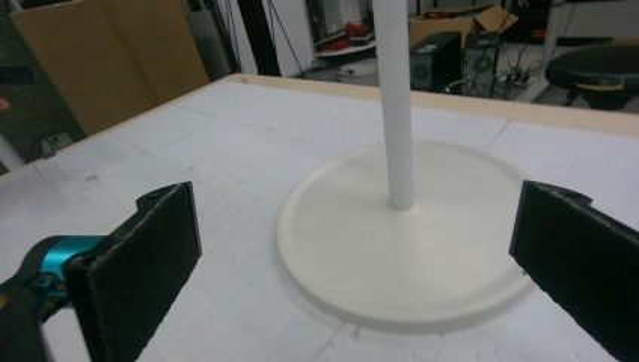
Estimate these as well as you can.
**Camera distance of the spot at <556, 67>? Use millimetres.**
~931 millimetres.

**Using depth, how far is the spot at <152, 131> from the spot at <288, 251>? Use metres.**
~0.43 metres.

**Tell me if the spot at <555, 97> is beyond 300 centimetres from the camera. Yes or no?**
No.

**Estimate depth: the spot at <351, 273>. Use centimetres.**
~21 centimetres.

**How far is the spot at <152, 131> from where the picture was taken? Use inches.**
~22 inches.

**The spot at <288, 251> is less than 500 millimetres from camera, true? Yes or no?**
Yes.

